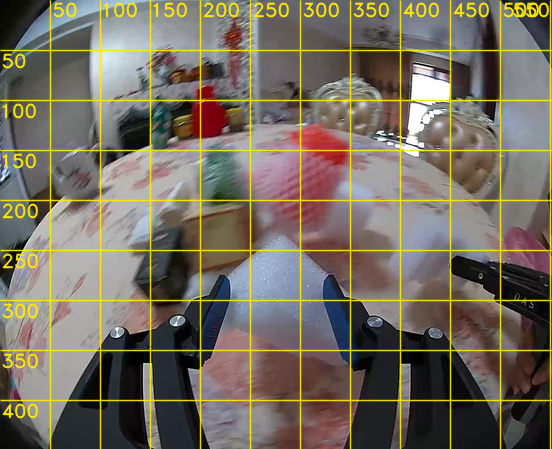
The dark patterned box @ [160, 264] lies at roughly 18 cm from the camera.
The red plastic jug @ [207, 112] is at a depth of 78 cm.
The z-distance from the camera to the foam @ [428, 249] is 14 cm.
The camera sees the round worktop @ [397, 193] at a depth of 39 cm.
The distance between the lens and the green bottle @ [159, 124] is 70 cm.
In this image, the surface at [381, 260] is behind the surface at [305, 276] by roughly 11 cm.
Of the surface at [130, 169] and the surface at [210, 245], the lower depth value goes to the surface at [210, 245].
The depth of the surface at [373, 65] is 389 cm.
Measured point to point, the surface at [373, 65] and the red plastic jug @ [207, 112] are 556 cm apart.
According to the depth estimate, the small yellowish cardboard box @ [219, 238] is 18 cm from the camera.
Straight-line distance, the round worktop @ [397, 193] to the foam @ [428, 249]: 29 cm.
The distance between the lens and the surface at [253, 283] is 13 cm.
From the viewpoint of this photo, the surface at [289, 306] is 12 cm away.
